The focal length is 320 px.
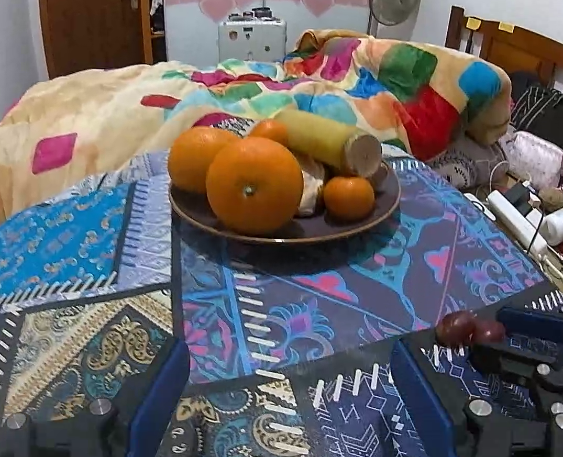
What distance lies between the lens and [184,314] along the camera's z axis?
180 millimetres

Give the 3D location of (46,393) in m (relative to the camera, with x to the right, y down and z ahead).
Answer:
(-0.136, 0.090, 0.130)

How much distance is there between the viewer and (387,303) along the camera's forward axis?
187 mm

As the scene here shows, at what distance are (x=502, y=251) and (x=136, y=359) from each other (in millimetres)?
281

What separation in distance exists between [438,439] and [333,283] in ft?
0.45

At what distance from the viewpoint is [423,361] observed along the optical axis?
90 mm

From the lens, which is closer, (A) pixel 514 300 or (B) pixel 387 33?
(A) pixel 514 300

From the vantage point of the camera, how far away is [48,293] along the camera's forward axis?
0.617ft

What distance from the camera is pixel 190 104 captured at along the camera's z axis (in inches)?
19.50

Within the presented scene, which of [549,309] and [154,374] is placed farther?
[549,309]

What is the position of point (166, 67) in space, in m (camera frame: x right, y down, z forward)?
(-0.340, -0.486, 0.832)

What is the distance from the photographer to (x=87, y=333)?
166 millimetres

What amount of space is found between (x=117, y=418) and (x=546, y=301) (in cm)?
27.2

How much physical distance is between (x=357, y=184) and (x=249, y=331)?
0.12 meters

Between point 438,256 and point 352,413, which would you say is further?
point 438,256

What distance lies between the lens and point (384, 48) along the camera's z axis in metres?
0.70

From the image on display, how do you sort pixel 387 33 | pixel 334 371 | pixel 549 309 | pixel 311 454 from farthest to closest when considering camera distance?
pixel 387 33, pixel 549 309, pixel 334 371, pixel 311 454

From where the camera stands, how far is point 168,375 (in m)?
0.09

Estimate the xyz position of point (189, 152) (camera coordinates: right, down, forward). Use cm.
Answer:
(-6.7, -5.6, 22.4)

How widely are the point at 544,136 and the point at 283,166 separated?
103.5 centimetres

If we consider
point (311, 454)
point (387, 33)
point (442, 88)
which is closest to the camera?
point (311, 454)

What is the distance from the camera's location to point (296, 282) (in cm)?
20.0

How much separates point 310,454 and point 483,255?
0.20m
